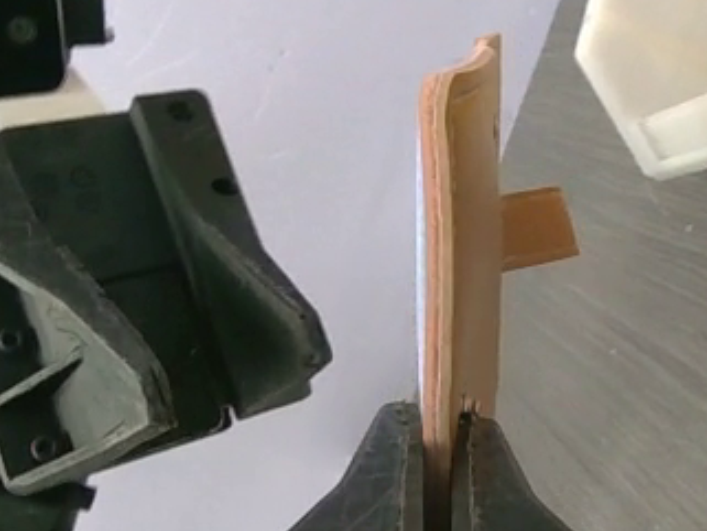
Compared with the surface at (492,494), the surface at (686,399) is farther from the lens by 0.287 m.
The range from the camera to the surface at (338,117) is 0.754 m.
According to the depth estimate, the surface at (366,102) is 0.755 m from the camera.
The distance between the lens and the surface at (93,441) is 0.227 m.
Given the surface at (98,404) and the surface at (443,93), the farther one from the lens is the surface at (98,404).
